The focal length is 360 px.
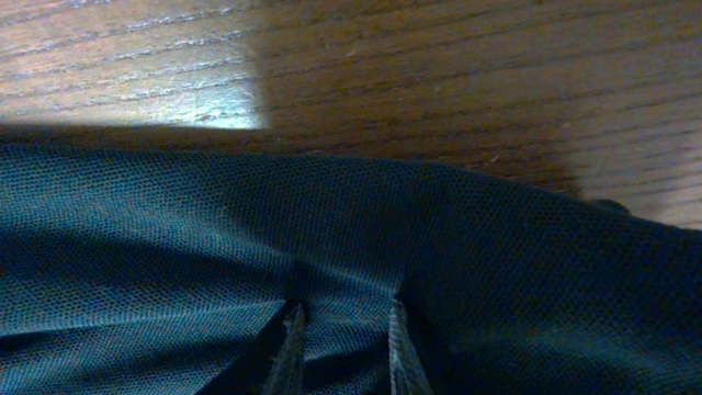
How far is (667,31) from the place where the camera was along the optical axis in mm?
65

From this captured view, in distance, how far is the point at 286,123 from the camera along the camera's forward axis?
7.7 cm

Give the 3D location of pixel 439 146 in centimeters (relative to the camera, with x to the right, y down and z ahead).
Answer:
(2.0, -1.1, 7.8)

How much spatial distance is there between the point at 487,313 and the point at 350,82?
2.26 inches

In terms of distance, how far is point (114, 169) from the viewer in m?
0.08

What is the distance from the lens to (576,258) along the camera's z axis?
0.233ft

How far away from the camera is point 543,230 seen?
2.84 inches

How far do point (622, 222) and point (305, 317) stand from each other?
73 mm

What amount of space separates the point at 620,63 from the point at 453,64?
0.03 meters

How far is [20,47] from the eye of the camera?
7.0 cm

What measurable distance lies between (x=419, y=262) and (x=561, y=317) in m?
0.03

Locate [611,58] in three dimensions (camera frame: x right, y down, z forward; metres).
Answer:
(0.051, -0.026, 0.068)

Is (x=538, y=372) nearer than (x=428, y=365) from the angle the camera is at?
No

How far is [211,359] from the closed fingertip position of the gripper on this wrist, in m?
0.04

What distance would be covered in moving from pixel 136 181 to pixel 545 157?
0.295 ft

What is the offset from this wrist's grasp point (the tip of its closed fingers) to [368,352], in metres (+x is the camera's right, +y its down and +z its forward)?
(0.006, 0.009, 0.003)

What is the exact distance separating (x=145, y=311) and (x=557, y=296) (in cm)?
9.4

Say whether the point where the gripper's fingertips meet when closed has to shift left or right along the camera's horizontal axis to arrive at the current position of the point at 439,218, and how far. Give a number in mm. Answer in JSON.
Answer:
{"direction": "right", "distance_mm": 20}

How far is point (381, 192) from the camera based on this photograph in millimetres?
79

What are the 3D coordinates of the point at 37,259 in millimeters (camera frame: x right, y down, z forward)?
(-75, 15, 86)

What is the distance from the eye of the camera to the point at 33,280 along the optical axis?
3.41 inches

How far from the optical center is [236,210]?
7.9 centimetres
